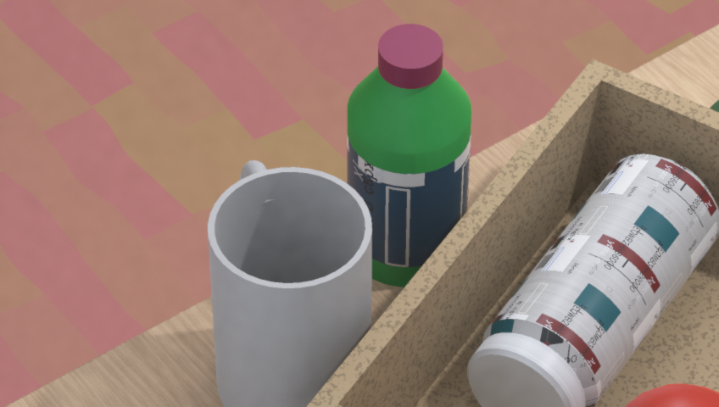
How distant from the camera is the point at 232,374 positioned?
1.242 m

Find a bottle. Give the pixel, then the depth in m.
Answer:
(409, 151), 1.253 m

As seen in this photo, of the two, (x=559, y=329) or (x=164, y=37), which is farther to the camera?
(x=164, y=37)

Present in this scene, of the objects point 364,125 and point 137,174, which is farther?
point 137,174

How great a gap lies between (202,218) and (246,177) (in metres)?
0.958

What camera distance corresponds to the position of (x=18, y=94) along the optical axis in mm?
2276

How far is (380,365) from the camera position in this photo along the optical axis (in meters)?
1.204

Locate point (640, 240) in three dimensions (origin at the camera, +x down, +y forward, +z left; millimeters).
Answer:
(17, 1260, -131)

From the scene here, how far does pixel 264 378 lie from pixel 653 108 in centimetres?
23.7

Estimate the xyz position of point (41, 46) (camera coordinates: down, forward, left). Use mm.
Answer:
(-135, 2316, 272)

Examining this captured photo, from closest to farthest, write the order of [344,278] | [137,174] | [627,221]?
1. [344,278]
2. [627,221]
3. [137,174]

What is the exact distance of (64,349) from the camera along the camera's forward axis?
2086 mm

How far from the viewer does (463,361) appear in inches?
50.63

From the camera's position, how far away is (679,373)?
4.203 ft

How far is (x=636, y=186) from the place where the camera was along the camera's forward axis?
128.1 cm

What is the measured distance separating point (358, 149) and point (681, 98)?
0.162m

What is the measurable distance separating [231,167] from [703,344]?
969 millimetres

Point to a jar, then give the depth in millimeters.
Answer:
(597, 288), 1239 millimeters

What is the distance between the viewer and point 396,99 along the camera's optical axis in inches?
49.11
